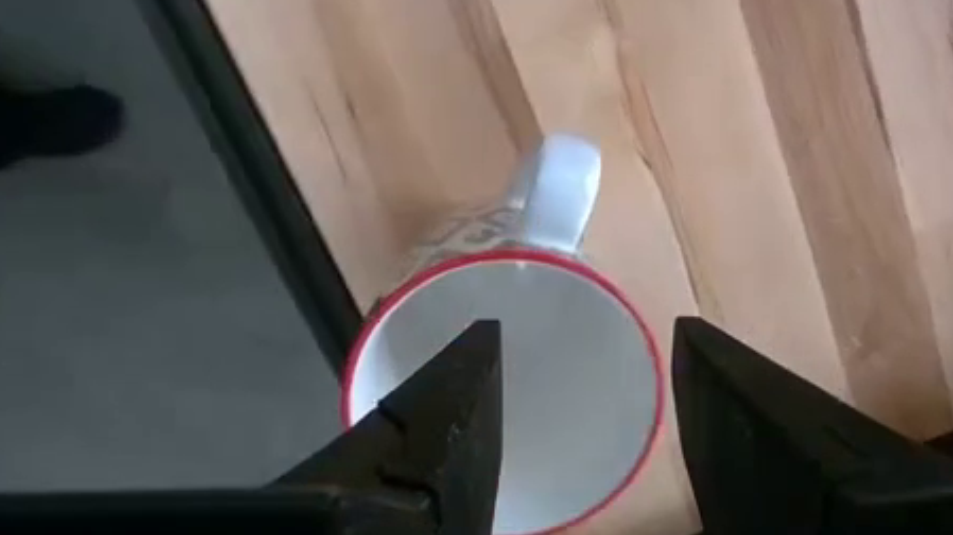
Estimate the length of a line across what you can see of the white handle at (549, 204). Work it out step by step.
True size ≈ 3.1 cm
Endpoints: (539, 247), (567, 134)
Size in pixels = √((567 − 539)² + (247 − 134)²) = 116 px
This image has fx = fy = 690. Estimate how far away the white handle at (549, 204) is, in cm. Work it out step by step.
Depth = focal length × true size / size in pixels = 690 × 3.1 / 116 = 18.4 cm
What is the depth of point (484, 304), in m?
0.173
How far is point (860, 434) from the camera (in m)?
0.069
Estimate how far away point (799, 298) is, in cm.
29.6
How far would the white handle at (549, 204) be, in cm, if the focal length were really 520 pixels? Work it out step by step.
Depth = focal length × true size / size in pixels = 520 × 3.1 / 116 = 13.9 cm
